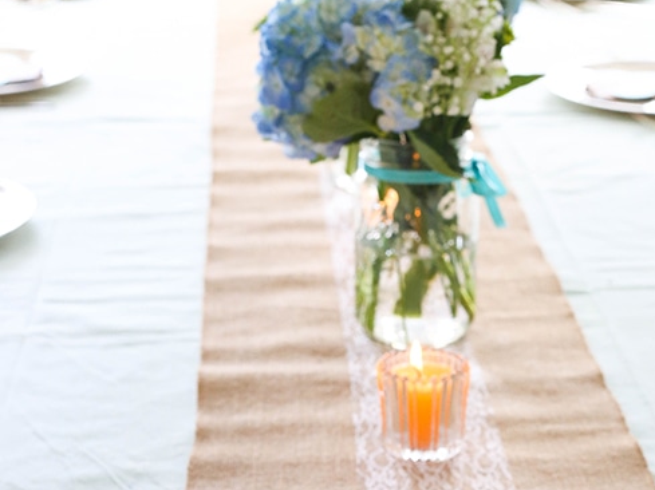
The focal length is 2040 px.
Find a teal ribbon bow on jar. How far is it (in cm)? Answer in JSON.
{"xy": [472, 176], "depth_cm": 149.9}
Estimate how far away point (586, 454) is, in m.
1.415
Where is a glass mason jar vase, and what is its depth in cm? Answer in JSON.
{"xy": [414, 249], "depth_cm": 151.2}
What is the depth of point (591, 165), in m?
2.019
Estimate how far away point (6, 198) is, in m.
1.880
